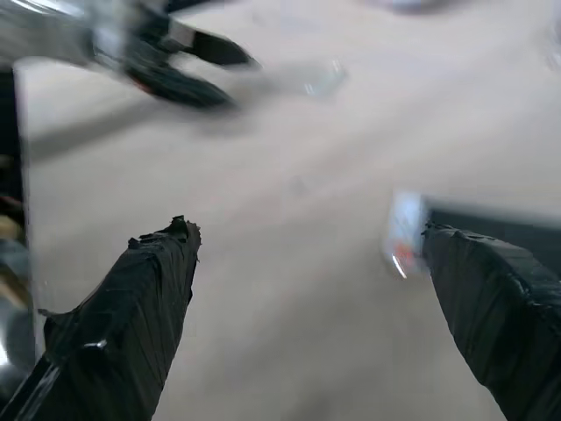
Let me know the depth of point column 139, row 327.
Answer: About 64 millimetres.
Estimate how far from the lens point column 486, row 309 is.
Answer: About 71 millimetres.
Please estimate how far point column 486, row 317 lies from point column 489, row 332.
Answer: About 3 millimetres.
